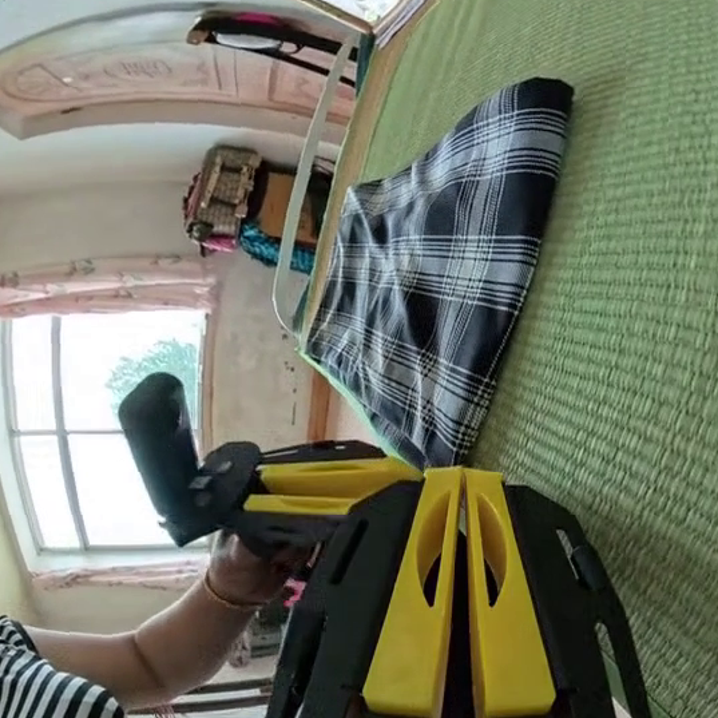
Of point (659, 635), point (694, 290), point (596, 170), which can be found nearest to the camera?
point (659, 635)

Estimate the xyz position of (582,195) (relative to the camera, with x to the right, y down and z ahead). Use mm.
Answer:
(115, -100, 182)

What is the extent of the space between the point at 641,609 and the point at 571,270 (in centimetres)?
16.9

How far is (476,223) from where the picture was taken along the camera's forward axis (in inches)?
9.58

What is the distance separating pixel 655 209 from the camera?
0.134m

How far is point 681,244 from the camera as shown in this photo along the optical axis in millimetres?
119

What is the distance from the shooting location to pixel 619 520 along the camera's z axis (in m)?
0.115

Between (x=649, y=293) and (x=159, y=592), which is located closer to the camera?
(x=649, y=293)

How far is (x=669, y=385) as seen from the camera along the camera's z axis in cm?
11.2

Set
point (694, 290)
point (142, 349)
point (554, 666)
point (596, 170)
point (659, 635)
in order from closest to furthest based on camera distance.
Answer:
point (554, 666) < point (659, 635) < point (694, 290) < point (596, 170) < point (142, 349)

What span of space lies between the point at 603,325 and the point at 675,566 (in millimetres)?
111

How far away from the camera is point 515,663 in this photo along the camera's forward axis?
0.152 feet

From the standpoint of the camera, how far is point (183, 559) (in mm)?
3134

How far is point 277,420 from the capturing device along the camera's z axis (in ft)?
9.856

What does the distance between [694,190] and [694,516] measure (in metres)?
0.137

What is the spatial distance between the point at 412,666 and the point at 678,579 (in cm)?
11.1

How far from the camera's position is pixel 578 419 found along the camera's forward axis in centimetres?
15.3

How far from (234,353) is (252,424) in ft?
1.873

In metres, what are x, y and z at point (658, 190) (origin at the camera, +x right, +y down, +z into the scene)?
(0.126, -0.090, 0.133)

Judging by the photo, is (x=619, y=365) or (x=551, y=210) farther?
(x=551, y=210)

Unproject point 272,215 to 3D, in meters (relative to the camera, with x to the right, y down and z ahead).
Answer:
(-0.505, -0.819, 2.133)

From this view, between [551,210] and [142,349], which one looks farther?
[142,349]

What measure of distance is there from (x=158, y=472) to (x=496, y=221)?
0.821ft
